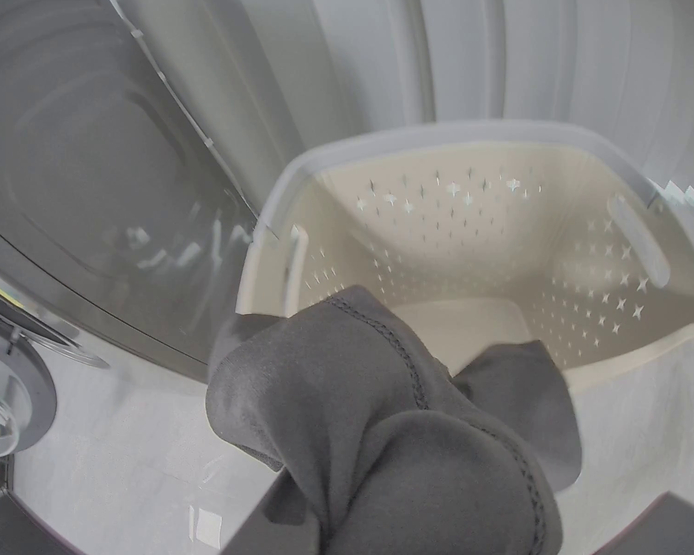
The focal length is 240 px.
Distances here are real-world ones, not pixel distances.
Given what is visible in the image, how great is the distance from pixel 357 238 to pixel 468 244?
6.72 inches

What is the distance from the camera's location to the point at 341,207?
0.316m

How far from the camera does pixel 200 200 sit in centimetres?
37.3

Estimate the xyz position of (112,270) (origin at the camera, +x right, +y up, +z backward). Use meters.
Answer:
(-0.271, 0.017, -0.206)

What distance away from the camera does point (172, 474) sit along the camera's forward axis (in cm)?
39.2

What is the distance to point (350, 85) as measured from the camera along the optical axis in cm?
48.5

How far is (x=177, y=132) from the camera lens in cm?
32.3

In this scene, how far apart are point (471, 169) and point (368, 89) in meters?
0.381

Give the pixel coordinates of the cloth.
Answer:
(386,432)

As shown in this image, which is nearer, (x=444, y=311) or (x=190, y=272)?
(x=190, y=272)

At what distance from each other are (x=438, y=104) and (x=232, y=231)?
0.556 metres

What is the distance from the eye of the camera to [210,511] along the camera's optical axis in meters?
0.330

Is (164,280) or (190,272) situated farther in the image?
(190,272)

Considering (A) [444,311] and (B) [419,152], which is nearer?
(B) [419,152]

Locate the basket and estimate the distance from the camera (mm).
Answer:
(488, 219), 315 mm

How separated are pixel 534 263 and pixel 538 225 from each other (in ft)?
0.246

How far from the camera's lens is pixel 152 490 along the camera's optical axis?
36.6 centimetres

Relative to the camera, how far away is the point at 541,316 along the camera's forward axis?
0.357 meters

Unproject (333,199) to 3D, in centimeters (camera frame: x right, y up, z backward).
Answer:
(-1.7, 10.1, -30.5)
